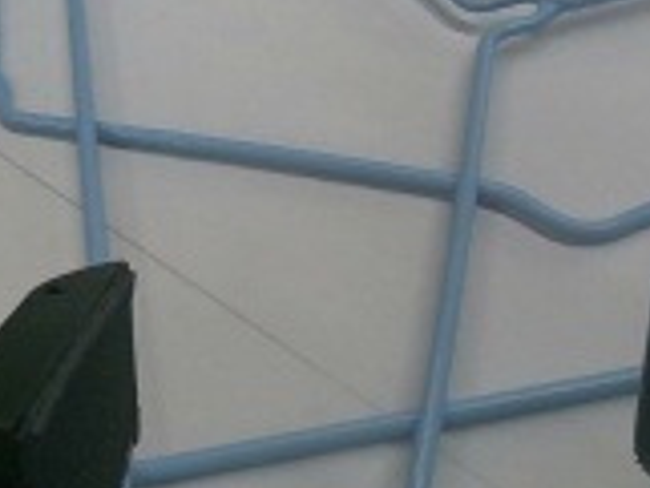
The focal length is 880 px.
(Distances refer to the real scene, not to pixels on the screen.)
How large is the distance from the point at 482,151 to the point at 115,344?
137 mm

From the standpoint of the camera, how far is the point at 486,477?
0.548 ft

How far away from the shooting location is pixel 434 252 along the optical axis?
19.5 centimetres

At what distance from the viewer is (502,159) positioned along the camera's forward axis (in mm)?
208

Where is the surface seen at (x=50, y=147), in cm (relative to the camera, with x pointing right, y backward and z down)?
(-6.9, -22.0, -2.4)

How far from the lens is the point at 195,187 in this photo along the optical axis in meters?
0.209

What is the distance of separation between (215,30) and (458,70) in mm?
66

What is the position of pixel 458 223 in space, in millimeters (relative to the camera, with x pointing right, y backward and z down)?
(30, -196, -4)

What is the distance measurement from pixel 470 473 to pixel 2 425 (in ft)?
0.384

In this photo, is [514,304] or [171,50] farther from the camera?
[171,50]

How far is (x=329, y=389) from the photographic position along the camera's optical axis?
17.9cm

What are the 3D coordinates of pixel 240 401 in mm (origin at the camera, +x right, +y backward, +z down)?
(-17, -179, 32)

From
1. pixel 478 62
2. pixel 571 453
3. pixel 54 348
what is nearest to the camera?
pixel 54 348

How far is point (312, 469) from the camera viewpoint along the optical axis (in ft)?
0.558

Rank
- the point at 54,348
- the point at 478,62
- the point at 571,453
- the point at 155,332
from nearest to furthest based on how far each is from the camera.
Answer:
the point at 54,348 → the point at 571,453 → the point at 155,332 → the point at 478,62

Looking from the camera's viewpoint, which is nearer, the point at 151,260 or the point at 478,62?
the point at 151,260

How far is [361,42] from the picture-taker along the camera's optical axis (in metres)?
0.231

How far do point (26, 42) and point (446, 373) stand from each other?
0.483 feet

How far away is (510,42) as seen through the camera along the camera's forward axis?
0.228 m

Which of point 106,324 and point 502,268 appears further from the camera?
point 502,268

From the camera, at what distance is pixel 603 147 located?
207 mm

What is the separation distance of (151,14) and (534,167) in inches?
4.42

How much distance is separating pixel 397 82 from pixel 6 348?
158 millimetres
